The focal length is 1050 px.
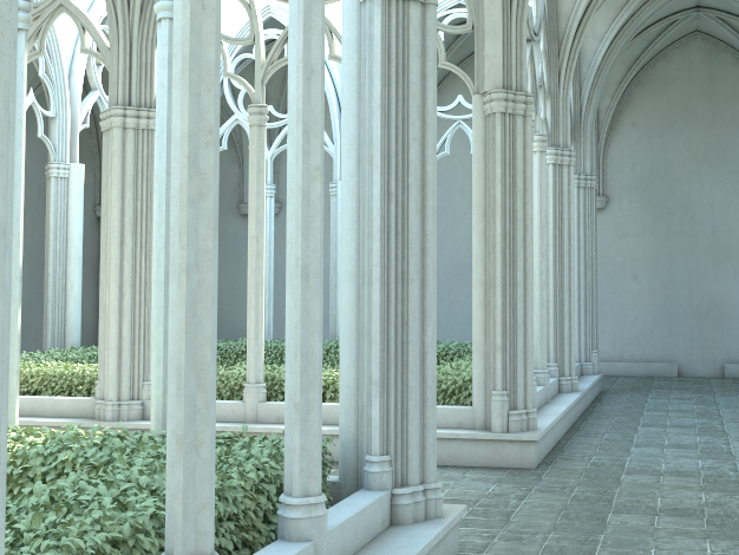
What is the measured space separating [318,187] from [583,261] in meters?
14.2

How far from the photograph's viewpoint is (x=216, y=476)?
5463 mm

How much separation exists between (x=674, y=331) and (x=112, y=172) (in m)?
14.6

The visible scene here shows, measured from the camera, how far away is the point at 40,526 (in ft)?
14.6

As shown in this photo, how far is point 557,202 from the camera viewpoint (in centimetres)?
1572

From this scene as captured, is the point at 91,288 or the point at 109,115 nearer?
the point at 109,115

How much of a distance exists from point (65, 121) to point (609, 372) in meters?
12.7

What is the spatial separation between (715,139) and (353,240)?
17.9 meters

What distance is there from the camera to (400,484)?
22.7 ft

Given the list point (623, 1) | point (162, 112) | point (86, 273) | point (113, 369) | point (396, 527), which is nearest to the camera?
point (396, 527)

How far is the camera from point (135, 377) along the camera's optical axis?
12.7 m

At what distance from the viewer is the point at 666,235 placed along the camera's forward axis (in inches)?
913

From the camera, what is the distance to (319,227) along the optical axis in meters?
5.53

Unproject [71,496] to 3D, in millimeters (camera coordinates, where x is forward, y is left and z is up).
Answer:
(4972, 1358, -999)

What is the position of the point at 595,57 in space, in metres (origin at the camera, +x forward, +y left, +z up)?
(18.74, -4.13, 4.02)

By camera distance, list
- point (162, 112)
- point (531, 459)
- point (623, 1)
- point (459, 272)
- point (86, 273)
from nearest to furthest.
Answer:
1. point (162, 112)
2. point (531, 459)
3. point (623, 1)
4. point (459, 272)
5. point (86, 273)

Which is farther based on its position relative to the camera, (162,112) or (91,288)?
(91,288)

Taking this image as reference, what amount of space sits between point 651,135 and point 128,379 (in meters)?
14.8

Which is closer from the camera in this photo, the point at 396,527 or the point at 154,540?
the point at 154,540

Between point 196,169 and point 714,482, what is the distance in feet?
24.7

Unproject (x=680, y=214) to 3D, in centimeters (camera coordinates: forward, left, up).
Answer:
(2311, -701, 142)

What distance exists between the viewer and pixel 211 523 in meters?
4.31

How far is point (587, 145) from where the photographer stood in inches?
753
